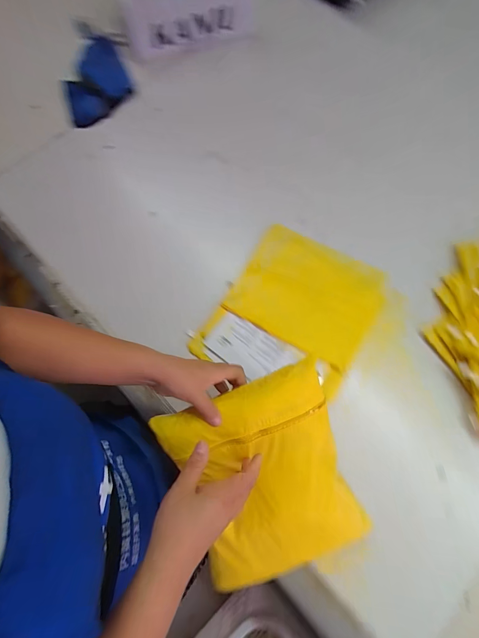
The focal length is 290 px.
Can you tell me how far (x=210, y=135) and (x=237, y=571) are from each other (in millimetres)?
1195

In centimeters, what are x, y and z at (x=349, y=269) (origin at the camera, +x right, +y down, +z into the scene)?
(22.2, -10.1, 59.3)

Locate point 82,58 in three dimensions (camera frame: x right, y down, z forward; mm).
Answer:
(-409, -679, 760)

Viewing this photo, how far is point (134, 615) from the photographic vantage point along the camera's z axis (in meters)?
0.245

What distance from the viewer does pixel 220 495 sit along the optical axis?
0.310 m

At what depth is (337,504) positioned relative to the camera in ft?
1.326

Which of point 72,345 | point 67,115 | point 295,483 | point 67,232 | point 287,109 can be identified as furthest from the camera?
point 287,109

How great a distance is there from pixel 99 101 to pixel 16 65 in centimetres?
17.5

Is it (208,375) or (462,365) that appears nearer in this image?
(208,375)

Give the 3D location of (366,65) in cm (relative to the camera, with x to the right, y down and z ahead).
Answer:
(44.2, -88.2, 101.5)

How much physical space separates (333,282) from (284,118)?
81.0 centimetres

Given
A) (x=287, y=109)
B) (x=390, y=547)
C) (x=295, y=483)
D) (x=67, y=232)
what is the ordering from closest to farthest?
1. (x=295, y=483)
2. (x=390, y=547)
3. (x=67, y=232)
4. (x=287, y=109)

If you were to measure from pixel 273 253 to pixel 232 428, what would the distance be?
379 mm

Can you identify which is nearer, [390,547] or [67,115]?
[390,547]

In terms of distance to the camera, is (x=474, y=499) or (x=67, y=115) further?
(x=67, y=115)

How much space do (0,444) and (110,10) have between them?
1.034m

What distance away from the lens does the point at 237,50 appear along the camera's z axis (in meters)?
0.858

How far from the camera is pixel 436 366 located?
519 mm

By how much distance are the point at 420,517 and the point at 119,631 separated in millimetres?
446

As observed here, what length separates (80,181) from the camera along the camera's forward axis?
80.6 cm

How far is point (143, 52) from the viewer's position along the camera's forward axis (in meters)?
0.811

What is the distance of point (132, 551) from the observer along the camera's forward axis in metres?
0.345

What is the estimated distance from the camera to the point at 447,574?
0.416 m
